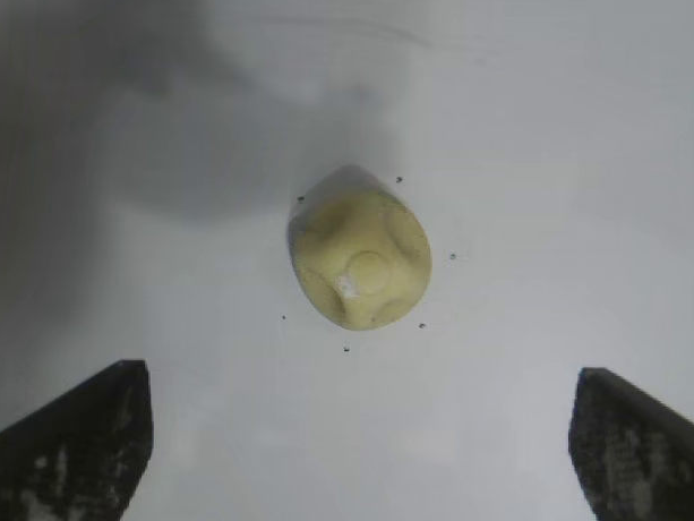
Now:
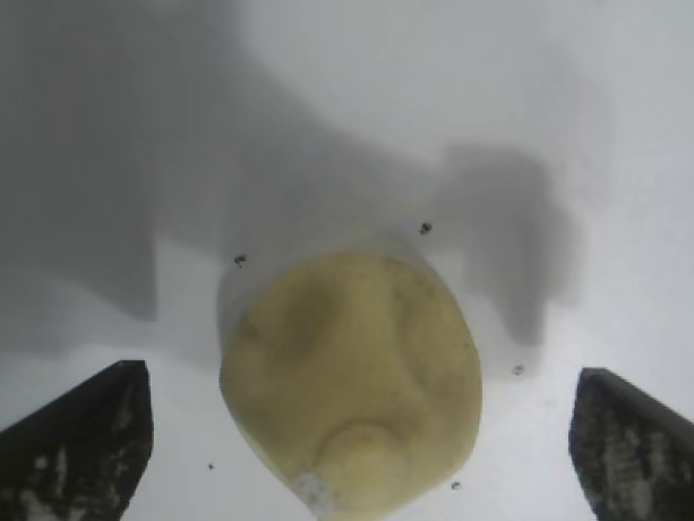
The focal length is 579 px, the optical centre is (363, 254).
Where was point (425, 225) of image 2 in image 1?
[399, 176]
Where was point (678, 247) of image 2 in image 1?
[532, 184]
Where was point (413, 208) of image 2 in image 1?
[393, 167]
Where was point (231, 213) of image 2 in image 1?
[297, 172]
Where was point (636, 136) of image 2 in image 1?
[506, 127]
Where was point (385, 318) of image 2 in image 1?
[378, 212]
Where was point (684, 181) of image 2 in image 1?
[532, 149]
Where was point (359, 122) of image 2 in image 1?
[363, 123]
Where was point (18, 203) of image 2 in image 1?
[186, 169]
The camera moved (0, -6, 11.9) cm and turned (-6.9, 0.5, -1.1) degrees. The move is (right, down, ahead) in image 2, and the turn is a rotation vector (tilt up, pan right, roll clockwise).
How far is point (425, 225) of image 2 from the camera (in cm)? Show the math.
Match in image 1: (399, 176)
Lens distortion: small
Without the rotation = (399, 176) rotated by (6.9, -0.5, 1.1) degrees = (397, 104)
Parallax in y = 104 - 225 = -121 px
Pixels from centre = 104 - 254 = -150 px
Depth = (focal length * move down - pixels from centre * move ahead) / parallax = (579 * (-6) - (-150) * 11.9) / (-121) = (-3474 - (-1785)) / (-121) = -1689 / (-121) = 14.0 cm
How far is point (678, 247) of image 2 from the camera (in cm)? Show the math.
Match in image 1: (532, 184)
Lens distortion: small
Without the rotation = (532, 184) rotated by (6.9, -0.5, 1.1) degrees = (532, 115)
Parallax in x = 532 - 678 = -146 px
Pixels from centre = 532 - 363 = 169 px
Depth = (focal length * move right - pixels from centre * move ahead) / parallax = (579 * 0 - 169 * 11.9) / (-146) = (0 - 2011.1) / (-146) = -2011.1 / (-146) = 13.8 cm
